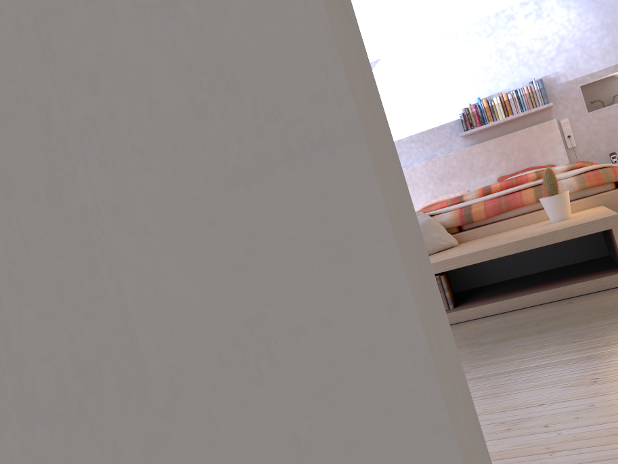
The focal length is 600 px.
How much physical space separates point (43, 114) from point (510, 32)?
5800mm

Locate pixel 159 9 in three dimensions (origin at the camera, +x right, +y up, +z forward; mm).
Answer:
(-247, 367, 991)

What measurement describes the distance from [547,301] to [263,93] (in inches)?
84.2

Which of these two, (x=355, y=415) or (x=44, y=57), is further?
(x=44, y=57)

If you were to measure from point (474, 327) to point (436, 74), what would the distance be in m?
4.25

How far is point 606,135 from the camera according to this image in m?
5.81

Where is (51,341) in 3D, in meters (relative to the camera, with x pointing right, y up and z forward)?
(-0.49, -0.21, 1.14)

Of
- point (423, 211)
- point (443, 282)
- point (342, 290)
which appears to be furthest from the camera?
point (423, 211)

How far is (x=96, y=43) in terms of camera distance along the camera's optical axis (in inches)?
40.9

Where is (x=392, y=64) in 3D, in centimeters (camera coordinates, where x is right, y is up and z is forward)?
(90, 180, 644)

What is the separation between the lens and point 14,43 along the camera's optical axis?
1.10 meters

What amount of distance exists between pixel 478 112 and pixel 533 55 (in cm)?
78

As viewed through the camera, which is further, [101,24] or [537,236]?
[537,236]

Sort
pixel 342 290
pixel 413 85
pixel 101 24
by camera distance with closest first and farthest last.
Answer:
1. pixel 342 290
2. pixel 101 24
3. pixel 413 85

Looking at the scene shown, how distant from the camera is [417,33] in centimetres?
632

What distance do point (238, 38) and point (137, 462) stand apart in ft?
2.52

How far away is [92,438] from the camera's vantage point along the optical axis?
113cm

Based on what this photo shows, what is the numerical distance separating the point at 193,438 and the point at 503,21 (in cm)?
596

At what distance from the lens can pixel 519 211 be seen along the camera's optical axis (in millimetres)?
3403

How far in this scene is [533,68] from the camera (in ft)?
19.6

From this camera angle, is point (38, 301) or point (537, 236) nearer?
point (38, 301)

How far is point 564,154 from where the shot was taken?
19.2ft

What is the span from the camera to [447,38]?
6222mm
